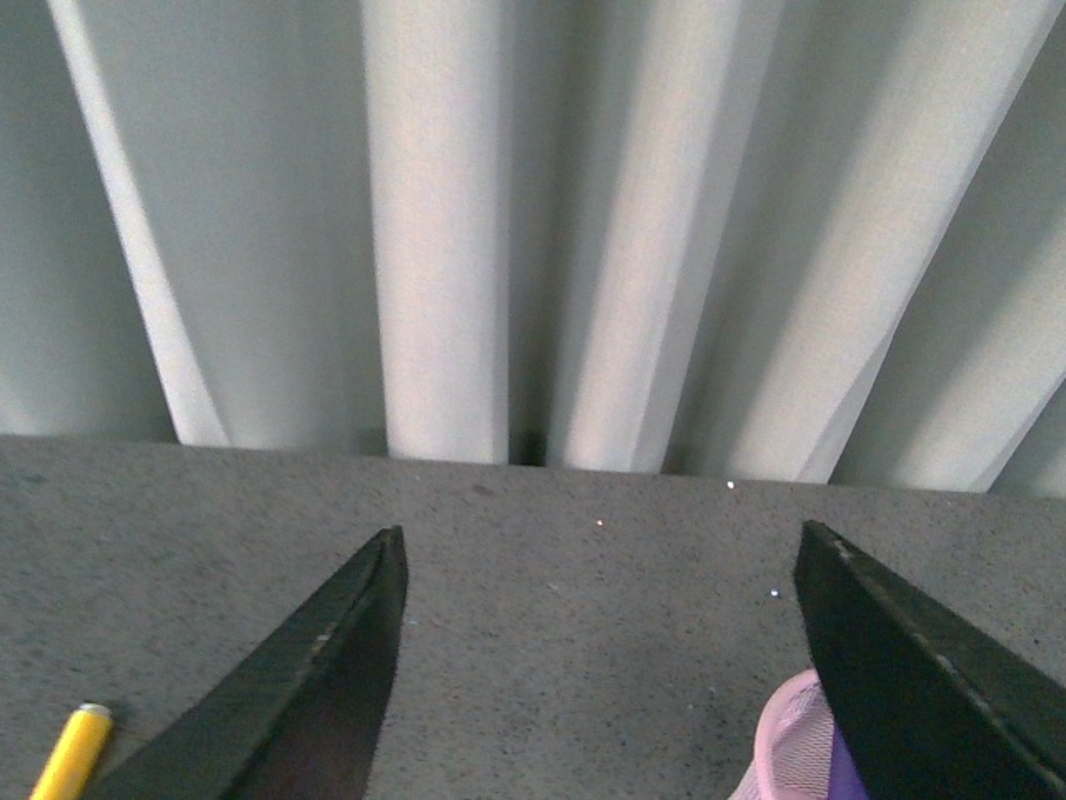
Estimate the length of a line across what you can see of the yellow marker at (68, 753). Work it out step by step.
Real span ≈ 1.7 cm
Edges: (55, 747), (92, 765)
Apparent span = √((92 − 55)² + (765 − 747)²) = 41 px
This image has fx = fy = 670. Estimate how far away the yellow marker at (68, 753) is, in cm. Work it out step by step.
Distance from the camera = focal length × real span ÷ apparent span = 670 × 1.7 ÷ 41 = 27.8 cm
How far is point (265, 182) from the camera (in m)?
0.360
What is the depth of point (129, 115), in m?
0.308
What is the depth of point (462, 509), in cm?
43.1
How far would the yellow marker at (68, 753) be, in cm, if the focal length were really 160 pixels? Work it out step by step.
Distance from the camera = focal length × real span ÷ apparent span = 160 × 1.7 ÷ 41 = 6.6 cm
